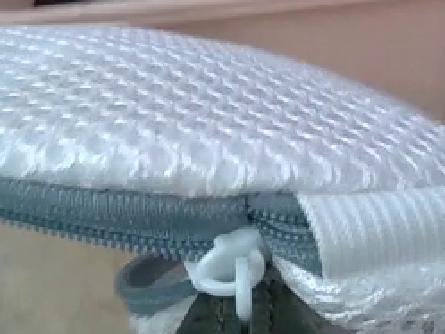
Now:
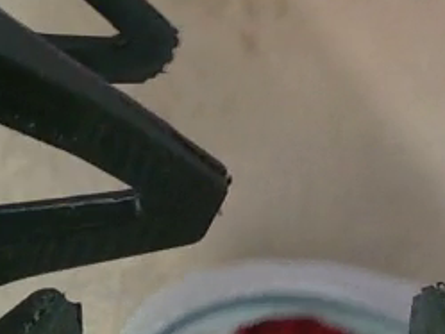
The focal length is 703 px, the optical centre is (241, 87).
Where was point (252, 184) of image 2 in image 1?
out of view
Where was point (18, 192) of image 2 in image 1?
out of view
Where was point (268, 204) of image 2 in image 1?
out of view
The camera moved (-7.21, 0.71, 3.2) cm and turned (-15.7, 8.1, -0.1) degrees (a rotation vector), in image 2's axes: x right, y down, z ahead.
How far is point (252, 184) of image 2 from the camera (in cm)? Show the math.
Same point in image 1: out of view, so can't triangulate
Estimated depth ~ 33.0 cm
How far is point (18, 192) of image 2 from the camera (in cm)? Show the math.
Same point in image 1: out of view, so can't triangulate
Estimated depth ~ 33.2 cm
